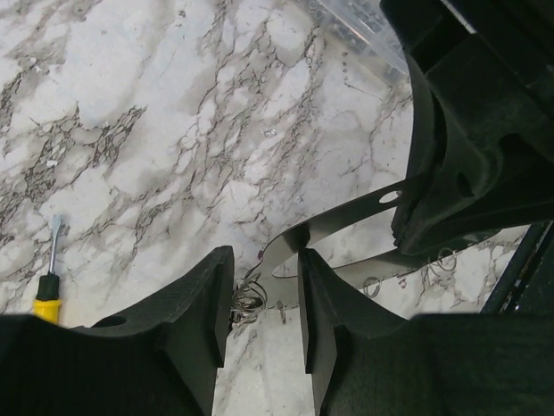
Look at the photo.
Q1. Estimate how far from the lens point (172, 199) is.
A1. 31.1cm

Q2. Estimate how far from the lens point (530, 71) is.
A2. 6.2cm

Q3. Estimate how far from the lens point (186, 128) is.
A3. 32.3cm

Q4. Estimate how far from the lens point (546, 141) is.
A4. 7.0cm

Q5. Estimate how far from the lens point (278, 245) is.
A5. 14.6cm

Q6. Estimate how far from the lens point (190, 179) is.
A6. 31.6cm

